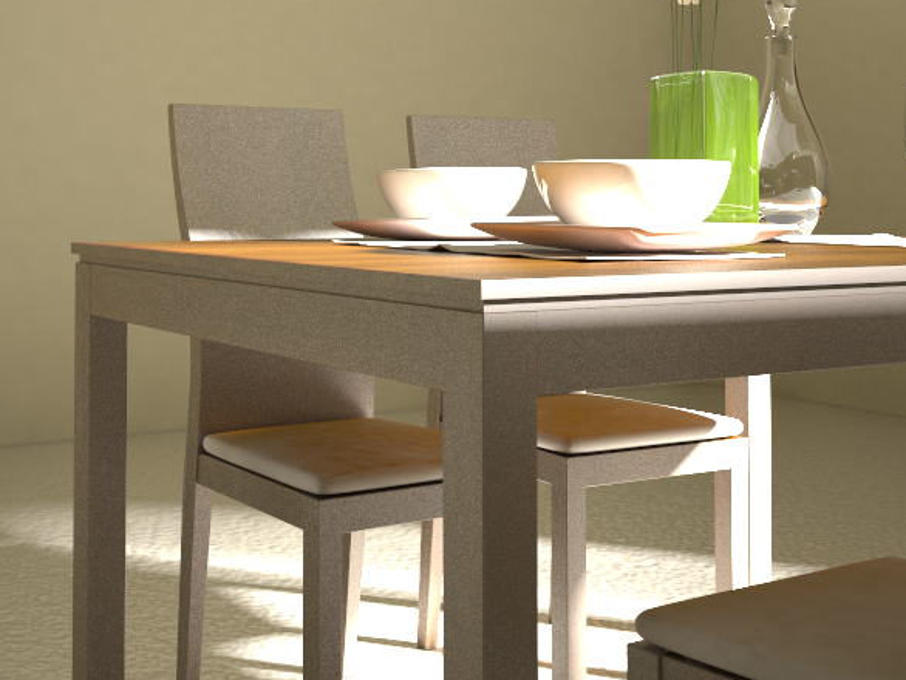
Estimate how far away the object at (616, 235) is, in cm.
165.5
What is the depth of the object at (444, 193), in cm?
212.9
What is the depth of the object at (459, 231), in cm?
212.5
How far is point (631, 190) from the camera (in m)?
1.61
